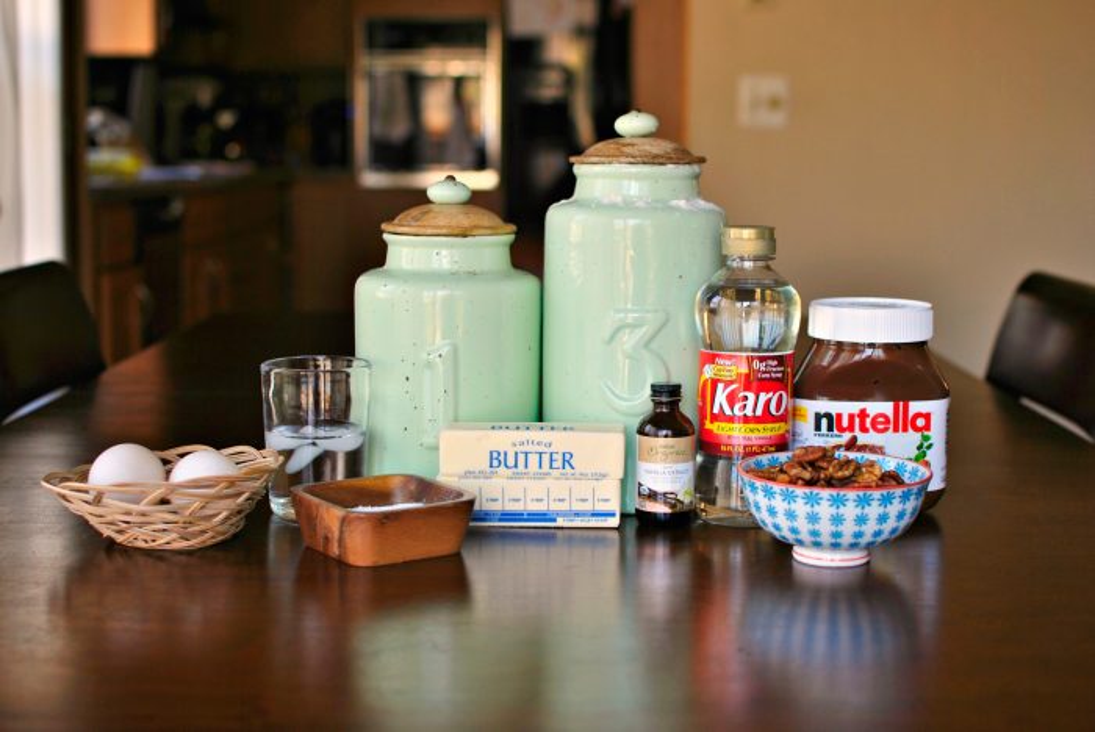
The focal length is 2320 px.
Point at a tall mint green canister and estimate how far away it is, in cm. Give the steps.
Position in the image: (624, 280)
Edges: (624, 509), (649, 114)
Size in pixels = sqrt((649 - 624)^2 + (509 - 114)^2) = 396 px
Real size: about 28.0 cm
Distance = focal length * real size / size in pixels = 2320 * 28.0 / 396 = 164.0 cm
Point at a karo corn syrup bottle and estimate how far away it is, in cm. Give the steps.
Position in the image: (743, 368)
Edges: (725, 524), (759, 227)
Size in pixels = sqrt((759 - 725)^2 + (524 - 227)^2) = 299 px
Real size: about 20.7 cm
Distance = focal length * real size / size in pixels = 2320 * 20.7 / 299 = 160.6 cm
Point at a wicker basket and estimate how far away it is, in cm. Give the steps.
Position in the image: (171, 501)
Edges: (71, 510), (265, 491)
Size in pixels = sqrt((265 - 71)^2 + (510 - 491)^2) = 195 px
Real size: about 12.7 cm
Distance = focal length * real size / size in pixels = 2320 * 12.7 / 195 = 151.1 cm
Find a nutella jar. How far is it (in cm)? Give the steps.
Position in the image: (873, 383)
Edges: (829, 299), (936, 502)
Size in pixels = sqrt((936 - 829)^2 + (502 - 299)^2) = 229 px
Real size: about 15.9 cm
Distance = focal length * real size / size in pixels = 2320 * 15.9 / 229 = 161.1 cm
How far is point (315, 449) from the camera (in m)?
1.613
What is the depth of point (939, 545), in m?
1.561
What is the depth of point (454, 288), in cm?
162.3
